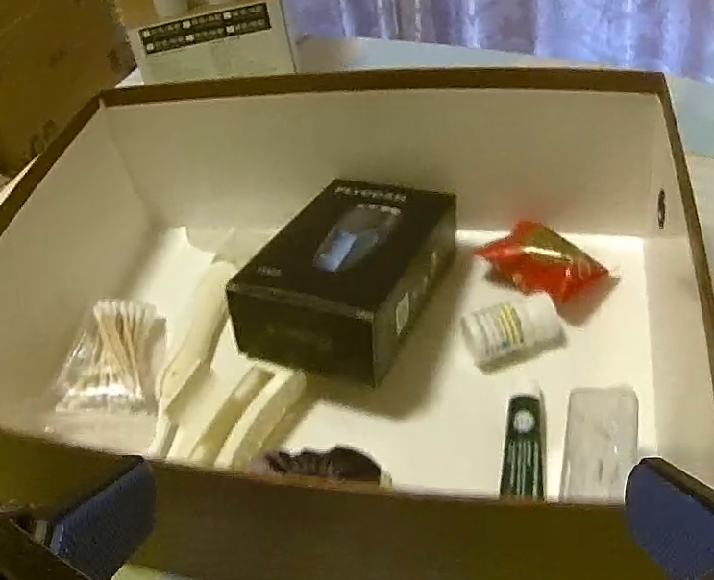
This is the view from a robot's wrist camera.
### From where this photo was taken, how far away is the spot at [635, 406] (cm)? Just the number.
28.6

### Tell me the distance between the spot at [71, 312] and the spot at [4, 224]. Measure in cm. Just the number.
7.8

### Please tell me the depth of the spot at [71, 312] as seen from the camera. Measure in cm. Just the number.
41.2

